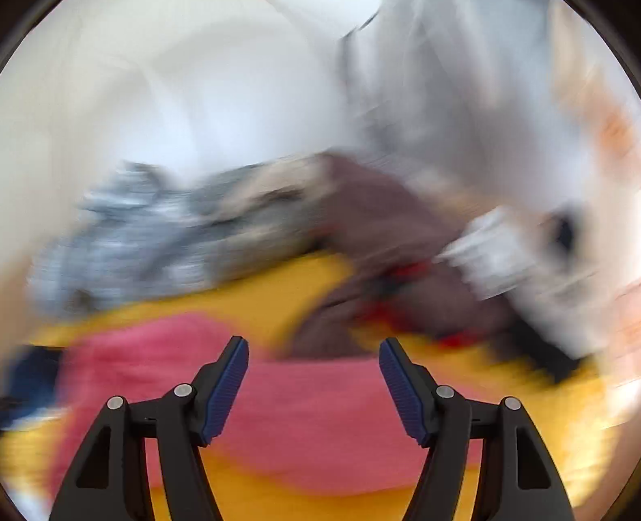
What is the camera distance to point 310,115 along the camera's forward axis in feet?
3.781

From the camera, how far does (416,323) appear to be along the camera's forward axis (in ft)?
1.030

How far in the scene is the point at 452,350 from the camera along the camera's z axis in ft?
0.904

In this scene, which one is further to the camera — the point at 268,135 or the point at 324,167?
the point at 268,135

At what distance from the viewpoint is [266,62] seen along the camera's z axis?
933mm

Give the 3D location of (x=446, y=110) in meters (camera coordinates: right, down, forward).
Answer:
(0.469, -0.566, 0.727)

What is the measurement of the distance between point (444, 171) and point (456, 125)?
0.224 metres

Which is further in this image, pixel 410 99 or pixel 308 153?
pixel 410 99

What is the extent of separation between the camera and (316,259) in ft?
1.834

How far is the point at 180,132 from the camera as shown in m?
0.983

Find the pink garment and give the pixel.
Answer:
(289, 401)

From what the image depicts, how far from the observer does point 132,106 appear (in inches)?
31.41

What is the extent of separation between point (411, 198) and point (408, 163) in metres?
0.821

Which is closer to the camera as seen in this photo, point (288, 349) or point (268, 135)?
point (288, 349)

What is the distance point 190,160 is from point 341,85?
88.5 centimetres

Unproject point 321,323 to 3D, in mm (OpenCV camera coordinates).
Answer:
(1, 81, 317)

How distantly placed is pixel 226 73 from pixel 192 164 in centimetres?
50.4

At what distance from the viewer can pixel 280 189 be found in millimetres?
579
